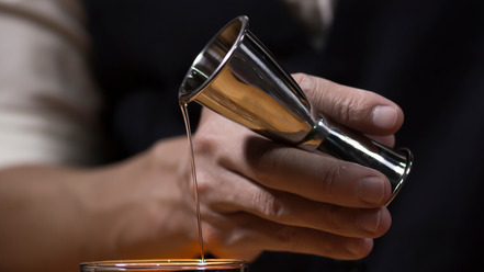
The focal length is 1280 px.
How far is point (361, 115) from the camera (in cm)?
62.5
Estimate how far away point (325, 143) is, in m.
0.627
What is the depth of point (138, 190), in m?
0.845
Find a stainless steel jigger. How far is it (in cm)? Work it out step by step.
Position in the image: (277, 102)
Edge pixels: (198, 56), (404, 179)
Size in pixels = √((404 - 198)² + (179 - 56)²) = 240 px
True size ≈ 11.4 cm
Distance from the camera = focal length · true size / size in pixels = 1280 · 11.4 / 240 = 60.8 cm
